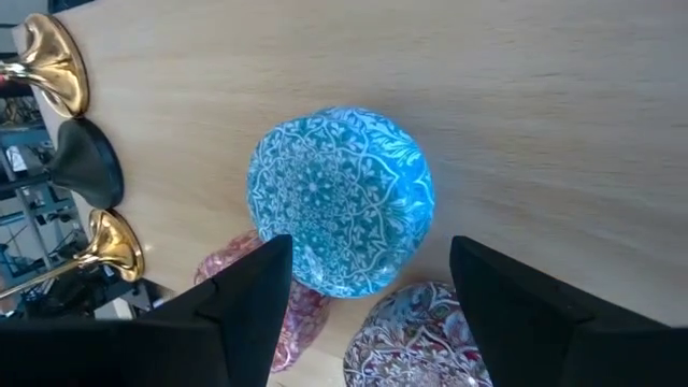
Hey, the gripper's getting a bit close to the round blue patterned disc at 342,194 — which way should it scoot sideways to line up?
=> left
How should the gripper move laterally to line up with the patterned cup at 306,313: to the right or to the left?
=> left
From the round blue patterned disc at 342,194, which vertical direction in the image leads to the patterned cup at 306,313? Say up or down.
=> down
